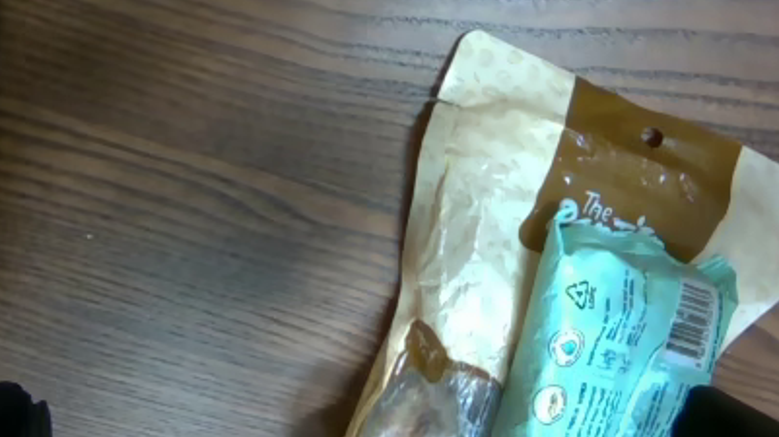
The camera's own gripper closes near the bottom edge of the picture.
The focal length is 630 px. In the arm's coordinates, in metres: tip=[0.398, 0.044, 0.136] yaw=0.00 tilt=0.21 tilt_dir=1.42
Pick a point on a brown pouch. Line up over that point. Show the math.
Brown pouch: at (544, 148)
Going straight down, the gripper lands at: (325, 193)
Offset right in the picture ≈ 0.074 m
Offset up in the picture ≈ 0.020 m
Picture right, in the arm's axes = (cos(yaw), sin(yaw)) = (cos(0.00), sin(0.00)) = (1.000, 0.000)
Picture up, in the arm's axes = (-sin(yaw), cos(yaw)) = (0.000, 1.000)
Move = offset right * picture right + offset up * picture up = 0.074 * (1.000, 0.000) + 0.020 * (0.000, 1.000) = (0.074, 0.020) m
Target = tip + move = (0.398, 0.044) + (0.074, 0.020) = (0.472, 0.064) m
Length of the move = sqrt(0.074^2 + 0.020^2) = 0.077 m
Lined up already (within 0.02 m)? 0.077 >= 0.02, so no
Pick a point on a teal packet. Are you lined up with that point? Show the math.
Teal packet: at (632, 309)
Going straight down, the gripper lands at: (325, 193)
Offset right in the picture ≈ 0.099 m
Offset up in the picture ≈ -0.029 m
Picture right, in the arm's axes = (cos(yaw), sin(yaw)) = (cos(0.00), sin(0.00)) = (1.000, 0.000)
Picture up, in the arm's axes = (-sin(yaw), cos(yaw)) = (0.000, 1.000)
Move = offset right * picture right + offset up * picture up = 0.099 * (1.000, 0.000) + (-0.029) * (0.000, 1.000) = (0.099, -0.029) m
Target = tip + move = (0.398, 0.044) + (0.099, -0.029) = (0.497, 0.015) m
Length of the move = sqrt(0.099^2 + (-0.029)^2) = 0.103 m
Lined up (within 0.02 m)? 0.103 >= 0.02, so no
